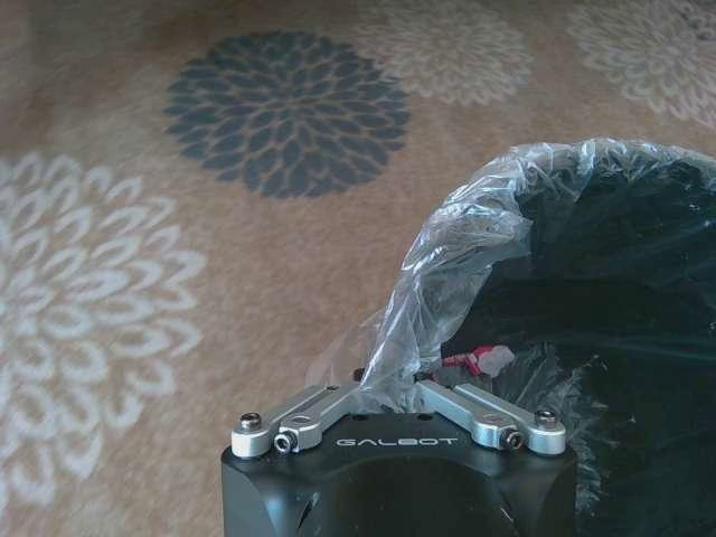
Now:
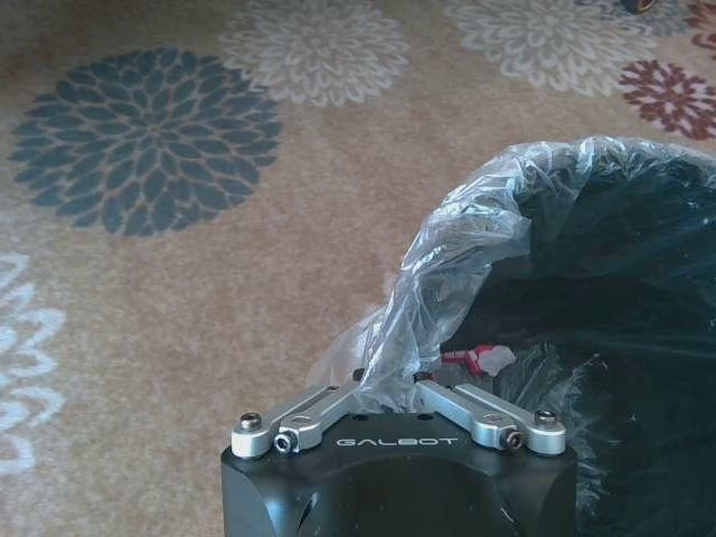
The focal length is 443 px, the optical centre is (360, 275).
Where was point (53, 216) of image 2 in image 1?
[199, 168]
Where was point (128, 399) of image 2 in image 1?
[260, 346]
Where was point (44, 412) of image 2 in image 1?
[183, 344]
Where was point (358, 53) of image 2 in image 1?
[484, 58]
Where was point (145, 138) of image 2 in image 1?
[284, 110]
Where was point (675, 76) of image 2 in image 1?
out of view
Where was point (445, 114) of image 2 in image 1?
[566, 127]
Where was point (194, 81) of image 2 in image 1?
[330, 64]
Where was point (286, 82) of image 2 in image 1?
[416, 76]
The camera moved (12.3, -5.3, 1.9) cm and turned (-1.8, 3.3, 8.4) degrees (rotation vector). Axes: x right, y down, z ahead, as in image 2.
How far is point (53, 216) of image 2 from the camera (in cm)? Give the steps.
Match in image 1: (199, 168)
Lens distortion: small
With the camera's turn undone = (199, 168) rotated by (1.8, -3.3, -8.4) degrees = (153, 178)
Parallax in x = 153 − 53 = 100 px
Pixels from centre = 153 − 360 = -207 px
Depth = (focal length × move right − pixels from centre × move ahead) / parallax = (443 × 12.3 − (-207) × 1.9) / 100 = (5448.9 − (-393.3)) / 100 = 5842.2 / 100 = 58.4 cm
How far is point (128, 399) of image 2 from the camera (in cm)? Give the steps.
Match in image 1: (260, 346)
Lens distortion: small
With the camera's turn undone = (260, 346) rotated by (1.8, -3.3, -8.4) degrees = (244, 349)
Parallax in x = 244 − 128 = 116 px
Pixels from centre = 244 − 360 = -116 px
Depth = (focal length × move right − pixels from centre × move ahead) / parallax = (443 × 12.3 − (-116) × 1.9) / 116 = (5448.9 − (-220.4)) / 116 = 5669.3 / 116 = 48.9 cm
